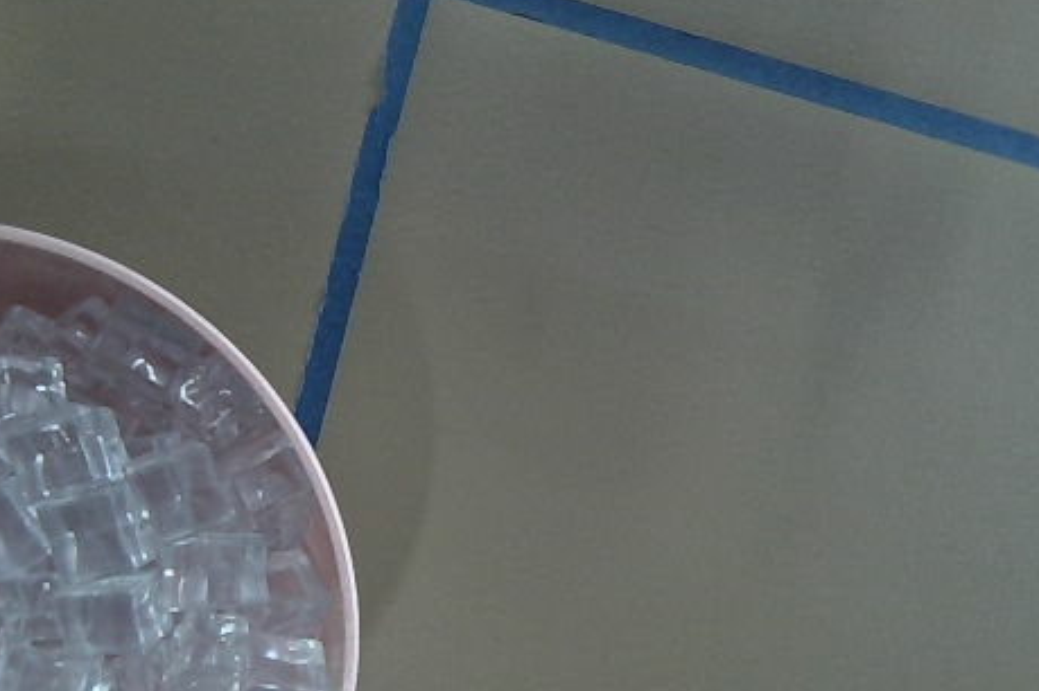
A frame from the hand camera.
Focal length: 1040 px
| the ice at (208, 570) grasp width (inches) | 0.8 |
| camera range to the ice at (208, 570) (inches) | 11.6 |
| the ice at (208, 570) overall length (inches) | 1.2 |
